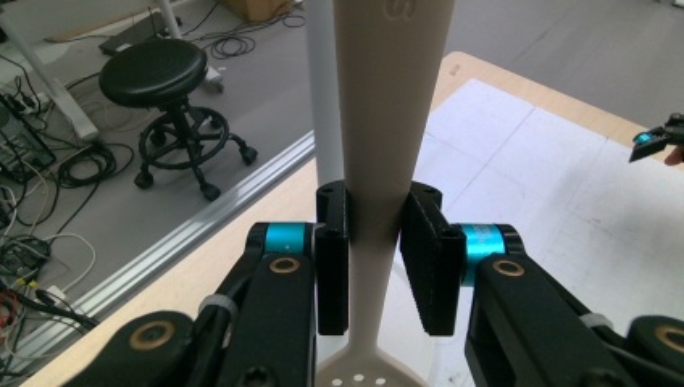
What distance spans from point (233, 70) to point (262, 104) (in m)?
0.33

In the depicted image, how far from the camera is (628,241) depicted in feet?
1.51

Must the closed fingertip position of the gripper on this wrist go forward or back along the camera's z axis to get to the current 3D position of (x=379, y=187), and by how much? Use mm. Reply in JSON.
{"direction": "back", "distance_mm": 21}

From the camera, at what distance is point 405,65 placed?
69 mm

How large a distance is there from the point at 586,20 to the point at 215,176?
2383mm

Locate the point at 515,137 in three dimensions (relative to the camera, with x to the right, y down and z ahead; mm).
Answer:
(287, -93, 578)

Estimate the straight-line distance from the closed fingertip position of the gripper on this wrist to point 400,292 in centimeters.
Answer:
31.2

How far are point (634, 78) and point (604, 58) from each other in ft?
0.63

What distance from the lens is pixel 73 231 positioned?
1.20 meters

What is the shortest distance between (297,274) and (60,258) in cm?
142.3

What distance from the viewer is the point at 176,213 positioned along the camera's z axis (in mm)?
1247

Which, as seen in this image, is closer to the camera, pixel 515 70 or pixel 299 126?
pixel 299 126

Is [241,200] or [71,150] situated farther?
[71,150]

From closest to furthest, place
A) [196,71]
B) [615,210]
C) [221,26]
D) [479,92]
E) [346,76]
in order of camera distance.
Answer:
[346,76] < [615,210] < [479,92] < [196,71] < [221,26]

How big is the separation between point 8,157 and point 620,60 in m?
2.82

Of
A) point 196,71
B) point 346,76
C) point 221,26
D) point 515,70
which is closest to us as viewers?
point 346,76

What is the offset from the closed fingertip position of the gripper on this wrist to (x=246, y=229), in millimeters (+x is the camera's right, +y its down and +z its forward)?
(-138, 41, 353)

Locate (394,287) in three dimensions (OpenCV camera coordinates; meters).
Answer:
(0.060, 0.109, 0.405)

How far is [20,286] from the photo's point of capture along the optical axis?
3.506 ft

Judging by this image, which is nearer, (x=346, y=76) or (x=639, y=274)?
(x=346, y=76)

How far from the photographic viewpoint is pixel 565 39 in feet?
6.58

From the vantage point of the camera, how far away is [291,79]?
5.707 ft

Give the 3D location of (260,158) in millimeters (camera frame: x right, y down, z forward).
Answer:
(-330, -141, 1416)

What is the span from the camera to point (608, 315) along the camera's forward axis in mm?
399

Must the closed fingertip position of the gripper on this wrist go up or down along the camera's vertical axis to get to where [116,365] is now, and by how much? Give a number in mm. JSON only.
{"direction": "down", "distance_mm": 17}

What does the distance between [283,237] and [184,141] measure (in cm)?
130.8

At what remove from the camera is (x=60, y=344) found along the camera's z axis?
0.99 m
